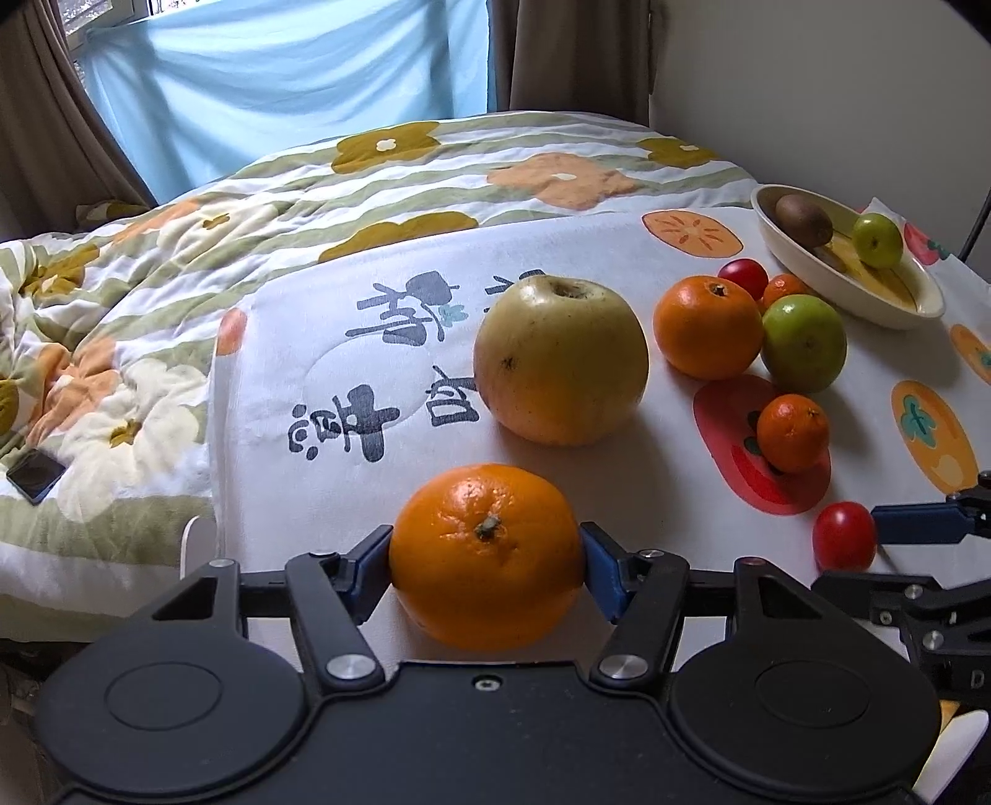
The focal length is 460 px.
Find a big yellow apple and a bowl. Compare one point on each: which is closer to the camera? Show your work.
Big yellow apple: at (558, 347), depth ~ 16.6 cm
Bowl: at (824, 278), depth ~ 24.9 cm
Compare the depths: 16.6 < 24.9
Closer to the camera: big yellow apple
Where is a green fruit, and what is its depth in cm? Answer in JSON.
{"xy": [803, 353], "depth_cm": 19.1}
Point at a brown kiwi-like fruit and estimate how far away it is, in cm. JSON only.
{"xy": [799, 216], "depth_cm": 29.5}
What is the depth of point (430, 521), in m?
0.125
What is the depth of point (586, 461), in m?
0.197
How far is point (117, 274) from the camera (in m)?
0.679
